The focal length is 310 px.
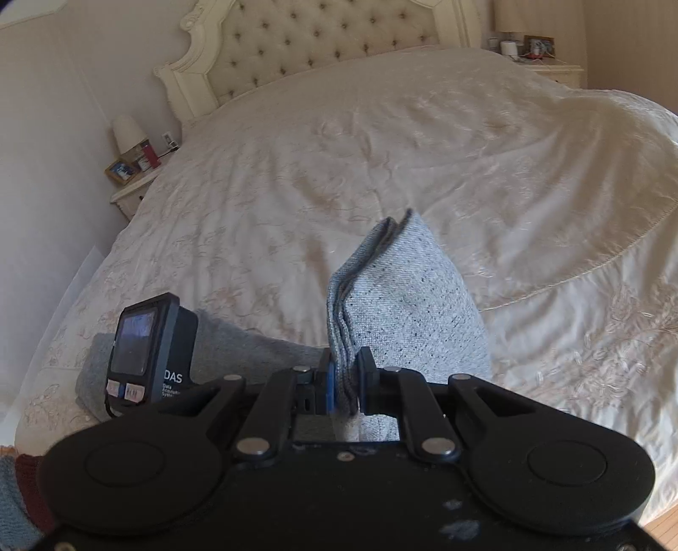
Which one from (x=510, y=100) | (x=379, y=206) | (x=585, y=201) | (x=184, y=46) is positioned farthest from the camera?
(x=184, y=46)

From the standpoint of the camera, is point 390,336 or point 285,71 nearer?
point 390,336

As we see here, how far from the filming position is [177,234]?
2.336 ft

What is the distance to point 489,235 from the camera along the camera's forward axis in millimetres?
439

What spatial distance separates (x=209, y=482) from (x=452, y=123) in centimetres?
86.8

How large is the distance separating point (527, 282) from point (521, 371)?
13.1 cm

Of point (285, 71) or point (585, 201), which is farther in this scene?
point (285, 71)

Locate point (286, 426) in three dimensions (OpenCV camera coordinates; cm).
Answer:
(-1.3, 3.3, 6.3)

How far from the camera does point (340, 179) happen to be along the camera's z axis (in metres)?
0.658

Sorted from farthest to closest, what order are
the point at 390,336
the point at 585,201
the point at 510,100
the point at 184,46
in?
1. the point at 184,46
2. the point at 510,100
3. the point at 585,201
4. the point at 390,336

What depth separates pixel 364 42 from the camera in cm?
137.1

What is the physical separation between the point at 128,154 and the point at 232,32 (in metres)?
0.992

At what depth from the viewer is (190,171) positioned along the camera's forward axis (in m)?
1.030

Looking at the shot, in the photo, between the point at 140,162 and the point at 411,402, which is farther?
the point at 140,162

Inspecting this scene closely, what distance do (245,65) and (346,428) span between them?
1.868m

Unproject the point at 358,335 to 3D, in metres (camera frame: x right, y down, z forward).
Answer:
(0.005, 0.026, 0.133)

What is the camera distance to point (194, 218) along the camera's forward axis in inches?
29.02

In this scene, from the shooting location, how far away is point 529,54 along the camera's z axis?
1.281 meters

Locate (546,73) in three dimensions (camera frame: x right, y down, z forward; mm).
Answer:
(1110, -1128, 1200)

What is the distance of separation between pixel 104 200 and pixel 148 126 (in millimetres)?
556

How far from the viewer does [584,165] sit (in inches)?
16.91

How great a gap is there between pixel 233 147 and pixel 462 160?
846 mm

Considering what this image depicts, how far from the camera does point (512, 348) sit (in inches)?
12.28
